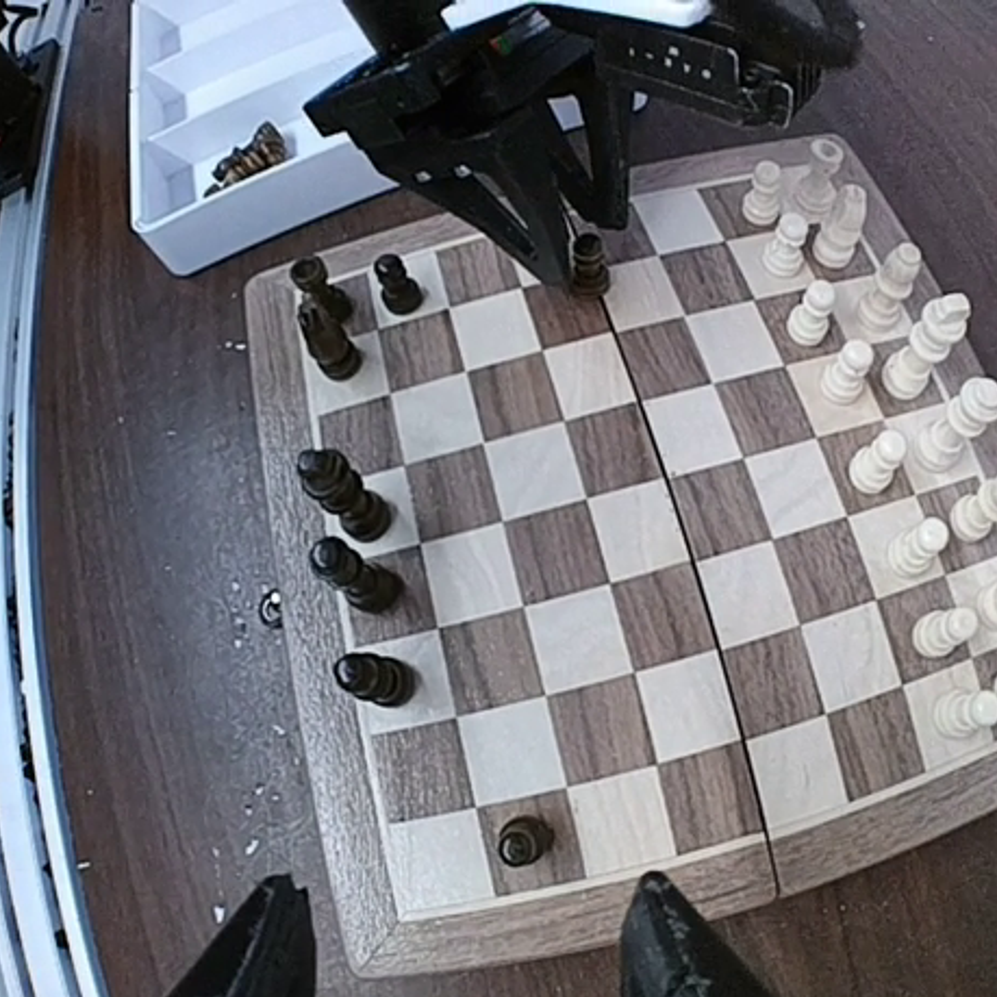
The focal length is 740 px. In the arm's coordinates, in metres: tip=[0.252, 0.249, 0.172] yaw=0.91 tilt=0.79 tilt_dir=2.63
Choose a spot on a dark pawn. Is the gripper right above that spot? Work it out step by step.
Dark pawn: pixel (370, 587)
Spot straight below the gripper: (526, 841)
Offset right in the picture ≈ -0.047 m
Offset up in the picture ≈ 0.080 m
Picture right, in the arm's axes = (cos(yaw), sin(yaw)) = (cos(0.91), sin(0.91)) = (0.614, 0.790)
Picture up, in the arm's axes = (-sin(yaw), cos(yaw)) = (-0.790, 0.614)
Move = offset right × picture right + offset up × picture up = -0.047 × (0.614, 0.790) + 0.080 × (-0.790, 0.614) = (-0.092, 0.012) m
Goal = tip + move = (0.252, 0.249) + (-0.092, 0.012) = (0.160, 0.261) m
Distance to move = √((-0.092)² + 0.012²) = 0.093 m
Lined up (within 0.02 m)? 0.093 ≥ 0.02, so no
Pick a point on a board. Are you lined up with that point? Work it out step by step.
Board: pixel (650, 624)
Spot straight below the gripper: (526, 841)
Offset right in the picture ≈ 0.042 m
Offset up in the picture ≈ 0.067 m
Picture right, in the arm's axes = (cos(yaw), sin(yaw)) = (cos(0.91), sin(0.91)) = (0.614, 0.790)
Picture up, in the arm's axes = (-sin(yaw), cos(yaw)) = (-0.790, 0.614)
Move = offset right × picture right + offset up × picture up = 0.042 × (0.614, 0.790) + 0.067 × (-0.790, 0.614) = (-0.027, 0.074) m
Goal = tip + move = (0.252, 0.249) + (-0.027, 0.074) = (0.225, 0.323) m
Distance to move = √((-0.027)² + 0.074²) = 0.079 m
Lined up (within 0.02 m)? 0.079 ≥ 0.02, so no
